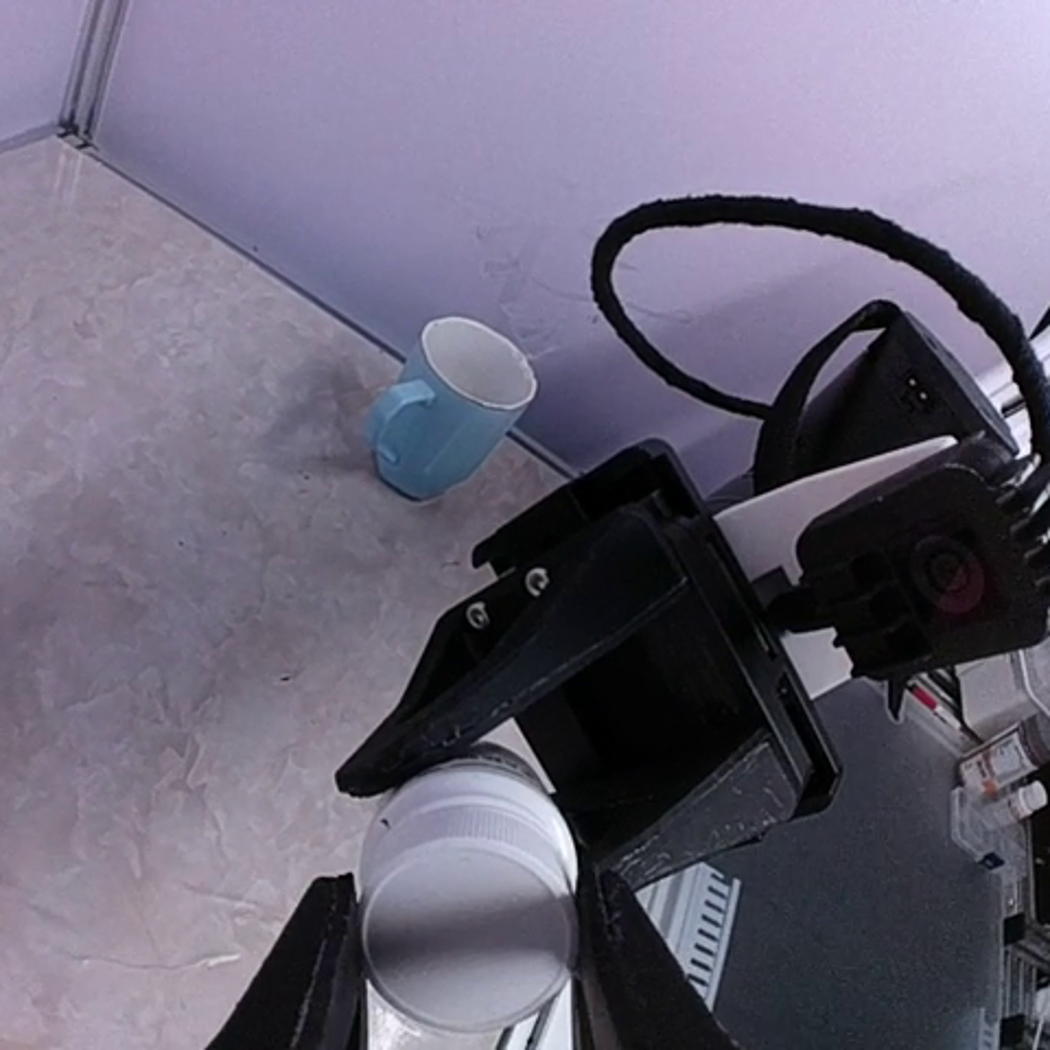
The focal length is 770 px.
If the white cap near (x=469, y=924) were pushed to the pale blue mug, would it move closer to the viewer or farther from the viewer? farther
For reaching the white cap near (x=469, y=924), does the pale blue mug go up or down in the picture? down
